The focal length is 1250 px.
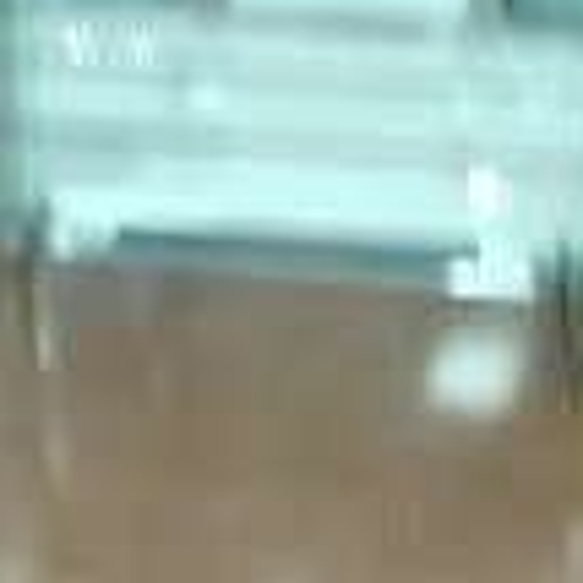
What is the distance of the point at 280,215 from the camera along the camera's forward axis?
51.55 inches

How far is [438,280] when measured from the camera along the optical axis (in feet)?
4.35

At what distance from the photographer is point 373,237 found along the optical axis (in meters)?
1.32

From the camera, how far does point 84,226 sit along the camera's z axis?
1.32 metres

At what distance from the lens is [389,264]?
133.4 centimetres
